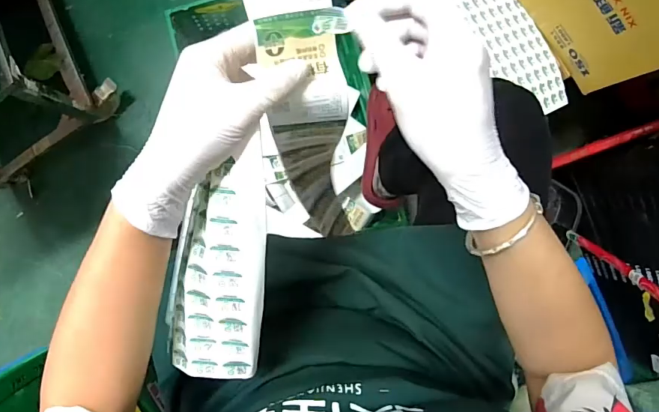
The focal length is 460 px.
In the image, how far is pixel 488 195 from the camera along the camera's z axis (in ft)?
0.900

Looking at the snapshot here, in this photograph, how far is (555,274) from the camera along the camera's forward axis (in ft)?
0.967

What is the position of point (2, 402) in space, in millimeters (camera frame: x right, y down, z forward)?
(-346, 202, 367)

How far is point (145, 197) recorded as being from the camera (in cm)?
27.3

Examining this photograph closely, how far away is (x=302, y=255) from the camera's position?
0.512 metres

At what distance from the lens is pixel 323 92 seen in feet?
1.021

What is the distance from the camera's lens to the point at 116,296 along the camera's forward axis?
0.926 ft

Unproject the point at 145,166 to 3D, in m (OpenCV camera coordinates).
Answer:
(-0.115, -0.027, 0.277)

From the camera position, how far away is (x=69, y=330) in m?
0.286

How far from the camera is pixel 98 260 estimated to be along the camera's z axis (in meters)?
0.281

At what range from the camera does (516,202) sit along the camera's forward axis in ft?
0.916

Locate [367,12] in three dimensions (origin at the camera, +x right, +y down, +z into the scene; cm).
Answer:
(2.6, -11.7, 26.2)
